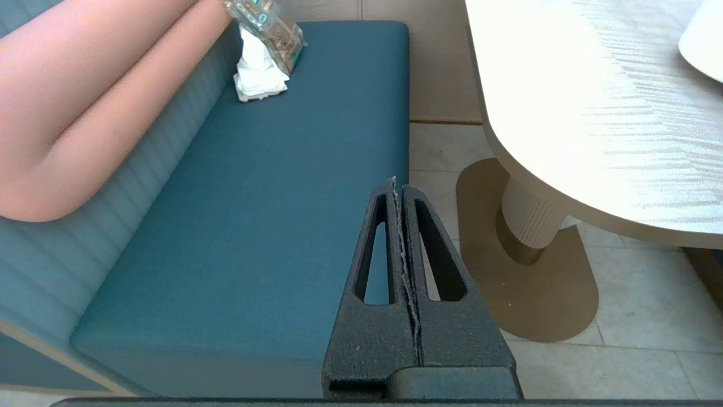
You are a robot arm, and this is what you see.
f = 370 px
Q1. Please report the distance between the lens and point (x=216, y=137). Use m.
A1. ~0.909 m

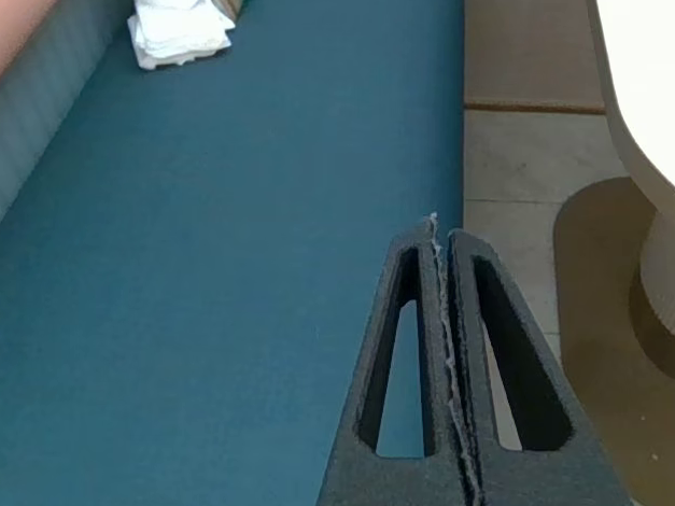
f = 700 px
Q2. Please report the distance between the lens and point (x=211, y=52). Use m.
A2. ~1.043 m

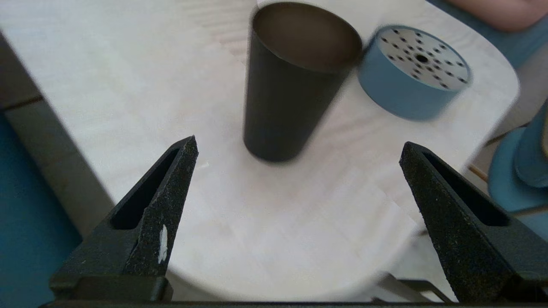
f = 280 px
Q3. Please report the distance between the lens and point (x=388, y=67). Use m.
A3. ~0.321 m

